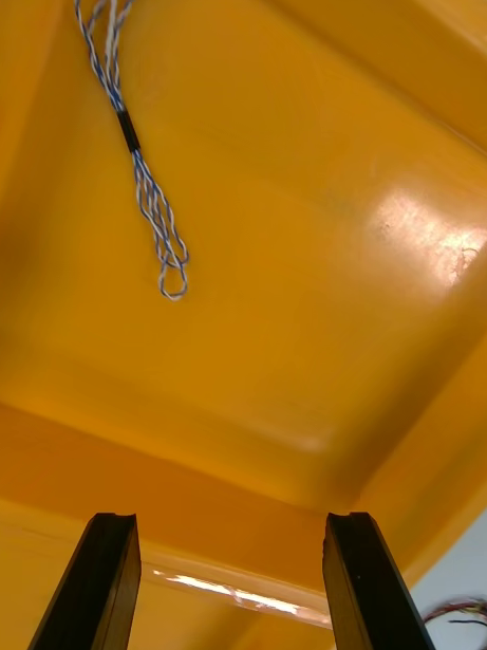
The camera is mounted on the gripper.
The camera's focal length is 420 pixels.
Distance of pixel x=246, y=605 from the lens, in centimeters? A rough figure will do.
Around 26 centimeters.

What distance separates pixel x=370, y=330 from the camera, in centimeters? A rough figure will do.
27 centimeters from the camera.

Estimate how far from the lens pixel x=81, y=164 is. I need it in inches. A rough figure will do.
Depth: 8 inches.

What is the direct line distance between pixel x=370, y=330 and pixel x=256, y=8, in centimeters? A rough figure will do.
Close to 19 centimeters.

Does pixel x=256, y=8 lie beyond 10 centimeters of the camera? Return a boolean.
True

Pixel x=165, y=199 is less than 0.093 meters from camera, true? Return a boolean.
False

